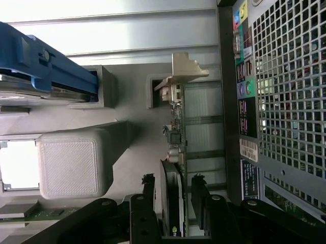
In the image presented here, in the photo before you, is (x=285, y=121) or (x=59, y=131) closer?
(x=59, y=131)

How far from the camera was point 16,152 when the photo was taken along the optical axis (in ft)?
0.672

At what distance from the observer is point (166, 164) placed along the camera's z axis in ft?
0.550

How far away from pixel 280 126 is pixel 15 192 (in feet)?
0.852

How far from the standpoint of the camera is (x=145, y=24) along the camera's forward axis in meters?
0.220

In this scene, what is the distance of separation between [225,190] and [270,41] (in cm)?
16.3

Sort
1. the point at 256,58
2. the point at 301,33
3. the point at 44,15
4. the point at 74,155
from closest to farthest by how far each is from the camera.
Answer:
the point at 74,155 < the point at 301,33 < the point at 256,58 < the point at 44,15

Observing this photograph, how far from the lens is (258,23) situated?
0.160 m

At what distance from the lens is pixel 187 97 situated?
226 millimetres

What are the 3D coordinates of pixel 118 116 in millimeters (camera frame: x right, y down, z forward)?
(-49, -9, 222)

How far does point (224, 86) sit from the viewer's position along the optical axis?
20.8cm

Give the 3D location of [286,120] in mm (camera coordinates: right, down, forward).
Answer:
(83, -3, 133)

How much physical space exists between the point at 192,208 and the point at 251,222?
149 millimetres

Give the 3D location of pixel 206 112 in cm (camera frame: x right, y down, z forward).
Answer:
(4.9, -1.4, 22.6)

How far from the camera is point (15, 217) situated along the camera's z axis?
0.200 m

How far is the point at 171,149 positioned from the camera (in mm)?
157

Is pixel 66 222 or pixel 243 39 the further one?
pixel 243 39

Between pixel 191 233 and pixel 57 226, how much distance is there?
192mm

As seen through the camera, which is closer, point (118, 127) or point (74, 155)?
point (74, 155)

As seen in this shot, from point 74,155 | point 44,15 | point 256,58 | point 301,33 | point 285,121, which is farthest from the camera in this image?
point 44,15

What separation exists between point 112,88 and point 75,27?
8.5cm

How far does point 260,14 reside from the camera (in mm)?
153

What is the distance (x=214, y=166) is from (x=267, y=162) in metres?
0.075
